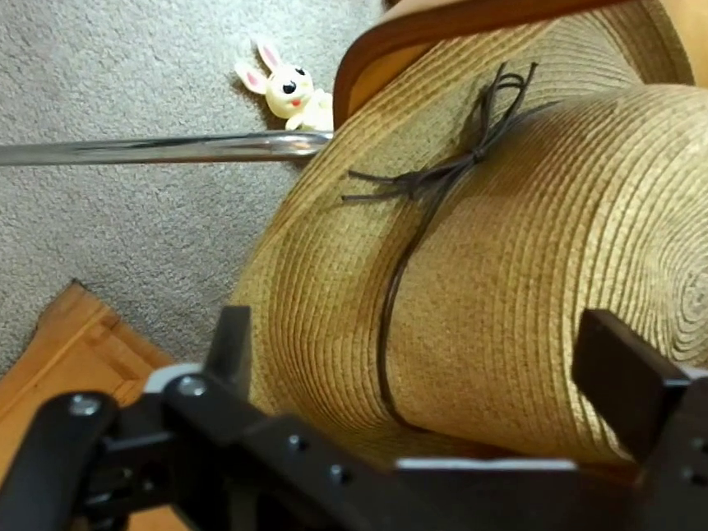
Q1. How far apart, point to point, are point (702, 518) and point (110, 294), in cm? Return JSON.
A1. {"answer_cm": 58.6}

Q2. From where the camera is, is point (615, 505) the more distant one compared to point (348, 398)? Return JSON.
A2. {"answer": false}

Q3. If you stretched a string from point (322, 447) straight to point (73, 523), how long would it be, in cm? Return JSON.
A3. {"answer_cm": 3.6}

Q4. For this image, determine the depth of point (438, 427). Use cm. Return JSON.
A4. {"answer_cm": 27.9}

Q5. Report the depth value at point (322, 447). Use cm. Return JSON.
A5. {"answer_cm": 9.1}

Q6. Need depth of point (110, 294) from the camera. Use cm. Return JSON.
A6. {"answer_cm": 58.9}

Q7. From this vantage point, how far off is point (73, 523), in cm? Return JSON.
A7. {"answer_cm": 7.8}

Q8. What is the distance between the camera and point (702, 518), in cm? Return JSON.
A8. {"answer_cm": 7.9}

